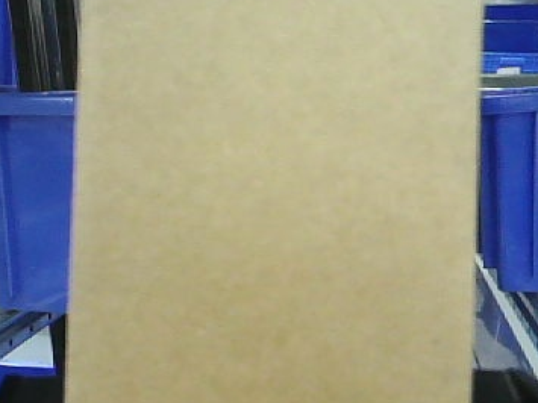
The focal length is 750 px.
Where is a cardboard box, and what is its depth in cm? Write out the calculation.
Location: (278, 226)
Opposite edges: (75, 235), (474, 249)
Span in the image = sqrt((474 - 75)^2 + (249 - 235)^2) = 399 px
Actual span ≈ 4.6 cm
Depth = focal length * actual span / span in the image = 750 * 4.6 / 399 = 8.6 cm
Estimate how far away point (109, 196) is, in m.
0.086
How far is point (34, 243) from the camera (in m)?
0.573
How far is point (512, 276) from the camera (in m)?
0.642
